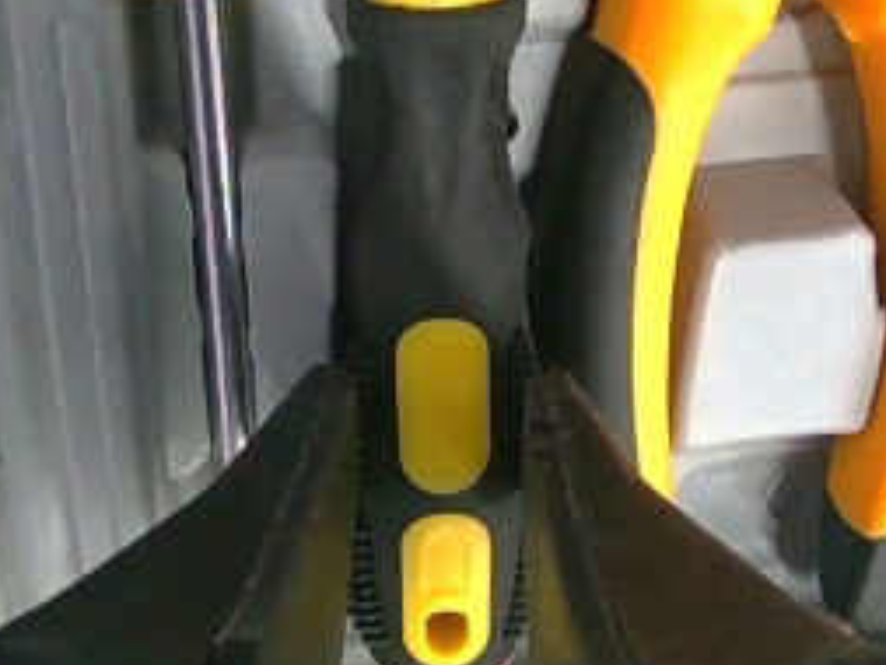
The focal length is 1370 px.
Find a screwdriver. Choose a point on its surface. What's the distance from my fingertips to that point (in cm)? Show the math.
Where the fingertips would meet: pixel (432, 397), depth ≈ 14.9 cm
Screwdriver: pixel (432, 225), depth ≈ 13.3 cm
Forward = object depth - fingertip depth = 13.3 - 14.9 = -1.6 cm
Right of the fingertips ≈ 0.0 cm
Down from the fingertips ≈ -1.9 cm
Total distance = √(forward² + right² + down²) = √((-1.6)² + 0.0² + (-1.9)²) = 2.5 cm
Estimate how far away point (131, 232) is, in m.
0.139
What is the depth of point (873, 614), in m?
0.175
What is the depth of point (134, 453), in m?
0.153
